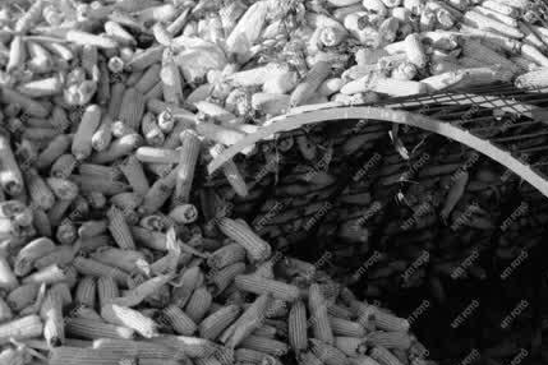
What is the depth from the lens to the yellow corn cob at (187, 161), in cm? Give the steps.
Edge pixels: (192, 130), (182, 203)
Physical size across the line of sight: about 38.5 cm
Size in the image = sqrt((192 - 182)^2 + (203 - 130)^2) = 74 px
Focal length: about 1170 px
Depth = focal length * physical size / size in the image = 1170 * 38.5 / 74 = 608.7 cm
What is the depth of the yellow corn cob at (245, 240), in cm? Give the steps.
Edge pixels: (224, 217), (267, 259)
Physical size across the line of sight: about 30.5 cm
Size in the image = sqrt((267 - 224)^2 + (259 - 217)^2) = 60 px
Depth = focal length * physical size / size in the image = 1170 * 30.5 / 60 = 594.8 cm
